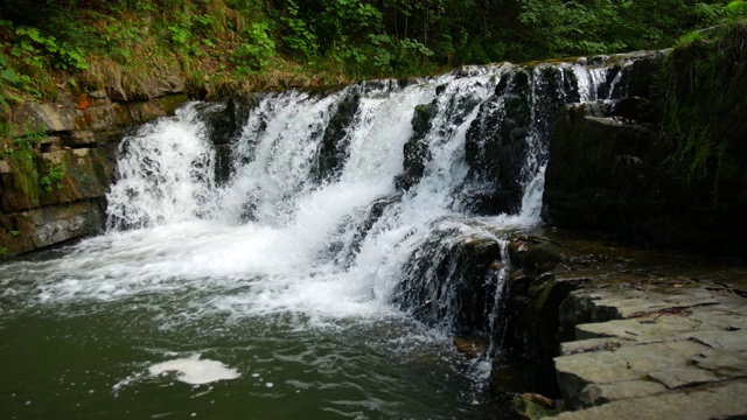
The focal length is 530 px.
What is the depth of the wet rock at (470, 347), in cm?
498.8
